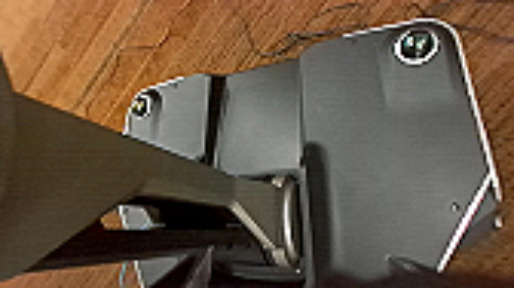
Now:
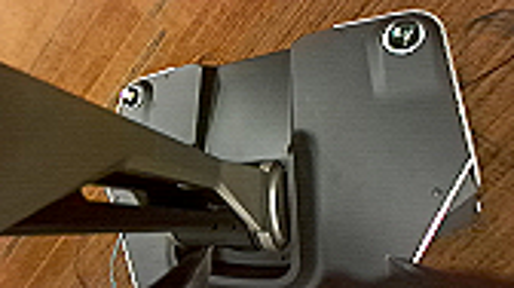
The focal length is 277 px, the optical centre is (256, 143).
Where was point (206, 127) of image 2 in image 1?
[215, 137]
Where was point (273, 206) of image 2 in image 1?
[287, 223]
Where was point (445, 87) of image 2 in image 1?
[460, 99]
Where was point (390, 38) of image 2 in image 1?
[402, 47]
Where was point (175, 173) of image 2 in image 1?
[191, 194]
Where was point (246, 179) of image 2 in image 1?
[259, 196]
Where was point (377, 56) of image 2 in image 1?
[390, 66]
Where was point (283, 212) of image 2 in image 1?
[296, 227]
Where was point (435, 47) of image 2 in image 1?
[450, 57]
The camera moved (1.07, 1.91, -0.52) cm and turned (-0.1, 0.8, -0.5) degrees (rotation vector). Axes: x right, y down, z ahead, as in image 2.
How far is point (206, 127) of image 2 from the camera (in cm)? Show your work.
Same point in image 1: (215, 137)
Lens distortion: small
Corrected for the turn = (215, 137) rotated by (0.1, -0.8, 0.5) degrees = (211, 136)
Disparity in y = 136 - 127 = 9 px, too small to triangulate
Estimated depth ≈ 54.7 cm
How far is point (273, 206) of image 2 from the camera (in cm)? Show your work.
Same point in image 1: (287, 223)
Lens distortion: small
Corrected for the turn = (287, 223) rotated by (0.1, -0.8, 0.5) degrees = (282, 223)
Disparity in y = 223 - 206 = 17 px
Pixels from centre = 223 - 143 = 80 px
Depth = (focal length · move down - pixels from centre · move ahead) / disparity = (277 · 1.91 - 80 · (-0.52)) / 17 = (529.07 - (-41.6)) / 17 = 570.67 / 17 = 33.6 cm
